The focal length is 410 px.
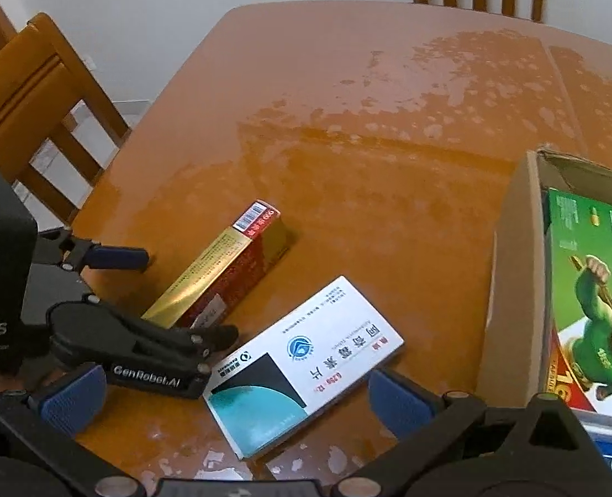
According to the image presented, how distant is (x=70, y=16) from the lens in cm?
129.4

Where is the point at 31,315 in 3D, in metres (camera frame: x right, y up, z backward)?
(-0.131, -0.031, -0.165)

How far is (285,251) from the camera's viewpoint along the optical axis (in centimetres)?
31.2

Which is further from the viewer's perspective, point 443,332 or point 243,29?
point 243,29

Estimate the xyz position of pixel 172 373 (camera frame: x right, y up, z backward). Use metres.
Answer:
(-0.065, -0.062, -0.190)

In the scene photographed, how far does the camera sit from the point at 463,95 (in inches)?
15.47

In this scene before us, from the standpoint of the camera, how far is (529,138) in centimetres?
34.9

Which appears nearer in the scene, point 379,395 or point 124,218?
point 379,395

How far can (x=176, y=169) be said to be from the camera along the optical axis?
385 millimetres

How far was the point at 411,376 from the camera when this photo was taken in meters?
0.25

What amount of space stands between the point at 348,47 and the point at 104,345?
444mm

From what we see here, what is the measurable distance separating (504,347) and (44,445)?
18.6cm

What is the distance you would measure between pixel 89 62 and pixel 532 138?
1.79 meters

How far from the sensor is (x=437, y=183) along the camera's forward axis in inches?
13.05

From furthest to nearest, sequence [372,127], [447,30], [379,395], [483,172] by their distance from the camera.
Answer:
[447,30]
[372,127]
[483,172]
[379,395]

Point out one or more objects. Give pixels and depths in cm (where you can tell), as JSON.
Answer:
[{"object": "green box", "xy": [595, 303]}, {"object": "yellow box", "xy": [223, 270], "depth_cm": 26.2}, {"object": "carton", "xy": [508, 291], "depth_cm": 19.2}, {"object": "white box", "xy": [309, 363], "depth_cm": 23.5}]

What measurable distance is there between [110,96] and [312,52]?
5.171 ft

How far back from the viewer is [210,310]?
10.54 inches
